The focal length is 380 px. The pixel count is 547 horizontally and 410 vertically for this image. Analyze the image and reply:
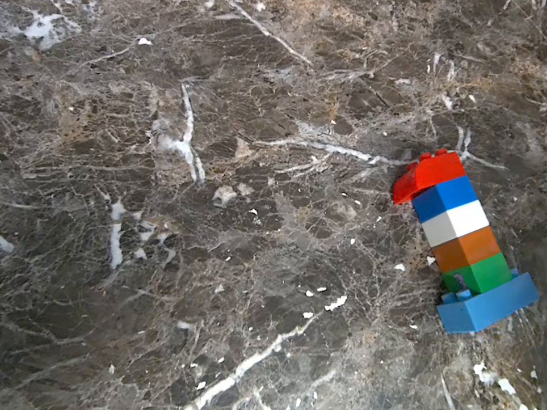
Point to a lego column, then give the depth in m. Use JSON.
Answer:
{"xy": [465, 237], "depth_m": 0.262}

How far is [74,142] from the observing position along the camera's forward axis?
25.0cm

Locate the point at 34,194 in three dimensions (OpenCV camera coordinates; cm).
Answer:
(-14.0, -0.5, 23.5)

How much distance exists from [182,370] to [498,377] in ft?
0.737

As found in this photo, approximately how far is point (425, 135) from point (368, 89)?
62 mm

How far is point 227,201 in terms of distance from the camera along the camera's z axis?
26.2 cm

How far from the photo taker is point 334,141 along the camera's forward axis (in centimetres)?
29.9

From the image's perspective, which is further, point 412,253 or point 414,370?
point 412,253

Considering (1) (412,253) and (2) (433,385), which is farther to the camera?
(1) (412,253)

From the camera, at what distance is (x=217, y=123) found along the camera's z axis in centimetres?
27.9

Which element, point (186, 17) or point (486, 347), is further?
point (186, 17)

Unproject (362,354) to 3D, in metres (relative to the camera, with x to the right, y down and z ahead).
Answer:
(0.060, 0.094, 0.250)

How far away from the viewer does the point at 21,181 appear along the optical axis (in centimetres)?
23.5

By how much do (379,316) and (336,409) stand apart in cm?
6.4

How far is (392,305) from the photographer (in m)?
0.267

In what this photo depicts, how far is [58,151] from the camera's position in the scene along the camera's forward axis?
24.6 centimetres

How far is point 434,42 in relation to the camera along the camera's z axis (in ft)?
1.195

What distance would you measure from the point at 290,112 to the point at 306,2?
10.9 centimetres
